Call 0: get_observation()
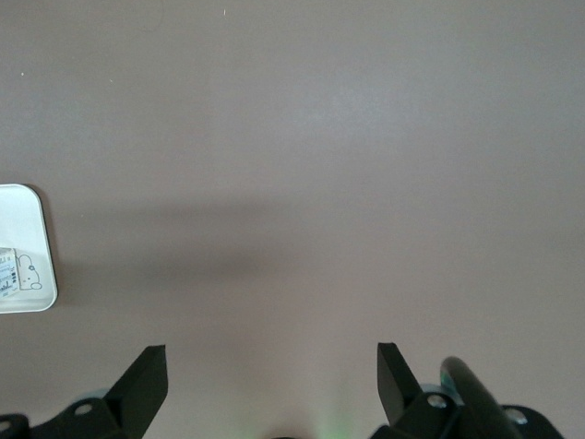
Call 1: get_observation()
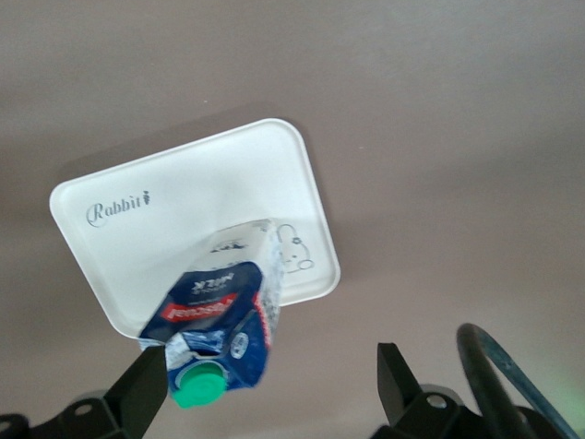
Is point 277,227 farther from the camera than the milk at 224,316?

Yes.

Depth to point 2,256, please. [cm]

45.0

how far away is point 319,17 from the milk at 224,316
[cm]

29.2

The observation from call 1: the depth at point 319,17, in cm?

34.6

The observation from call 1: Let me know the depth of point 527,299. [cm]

43.7

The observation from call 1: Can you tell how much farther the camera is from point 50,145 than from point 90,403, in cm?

29.6

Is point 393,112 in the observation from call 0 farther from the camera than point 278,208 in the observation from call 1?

Yes.

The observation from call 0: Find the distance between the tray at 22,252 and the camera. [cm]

59.9

